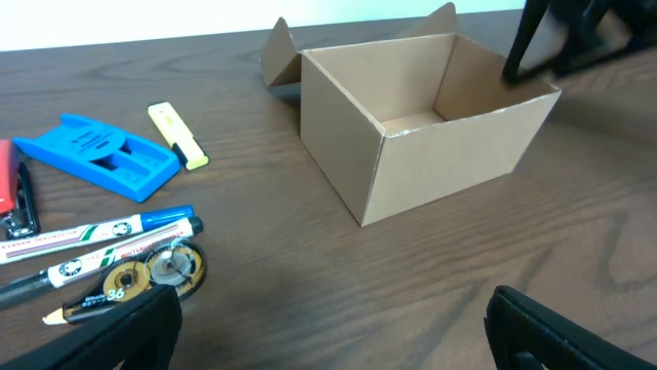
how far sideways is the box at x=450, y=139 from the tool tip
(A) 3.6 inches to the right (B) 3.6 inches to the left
A
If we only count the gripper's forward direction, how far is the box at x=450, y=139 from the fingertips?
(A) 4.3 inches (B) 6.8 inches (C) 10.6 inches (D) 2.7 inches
B
